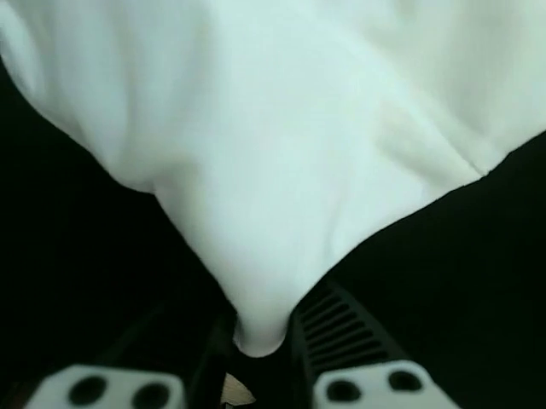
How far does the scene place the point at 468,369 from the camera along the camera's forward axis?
197 millimetres

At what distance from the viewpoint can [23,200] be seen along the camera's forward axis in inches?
6.39

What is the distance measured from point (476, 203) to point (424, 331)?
0.234ft

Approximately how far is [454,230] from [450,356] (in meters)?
0.077

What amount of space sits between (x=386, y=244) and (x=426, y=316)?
0.047 m

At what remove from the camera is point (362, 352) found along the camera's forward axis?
3.81 inches

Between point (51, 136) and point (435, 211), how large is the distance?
0.151 meters

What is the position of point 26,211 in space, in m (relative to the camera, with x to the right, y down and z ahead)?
(-0.103, 0.006, 0.165)

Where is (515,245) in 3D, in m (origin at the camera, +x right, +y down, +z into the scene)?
(0.101, 0.020, 0.159)

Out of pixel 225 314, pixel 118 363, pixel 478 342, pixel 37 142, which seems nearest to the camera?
pixel 118 363

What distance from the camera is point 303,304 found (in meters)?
0.119

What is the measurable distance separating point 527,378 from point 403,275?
0.099 meters

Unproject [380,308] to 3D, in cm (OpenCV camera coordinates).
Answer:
(5.1, 5.1, 18.0)

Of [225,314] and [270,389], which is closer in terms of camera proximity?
[225,314]

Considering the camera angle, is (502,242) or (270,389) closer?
(502,242)

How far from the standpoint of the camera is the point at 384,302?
0.585ft

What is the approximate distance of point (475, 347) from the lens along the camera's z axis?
0.621 ft

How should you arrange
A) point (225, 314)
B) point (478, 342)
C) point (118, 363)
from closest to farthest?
point (118, 363), point (225, 314), point (478, 342)

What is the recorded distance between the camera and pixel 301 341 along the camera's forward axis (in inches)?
4.05

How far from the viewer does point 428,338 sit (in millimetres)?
188

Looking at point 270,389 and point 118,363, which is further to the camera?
point 270,389

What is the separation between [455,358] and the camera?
0.194 metres

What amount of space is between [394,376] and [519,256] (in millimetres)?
106
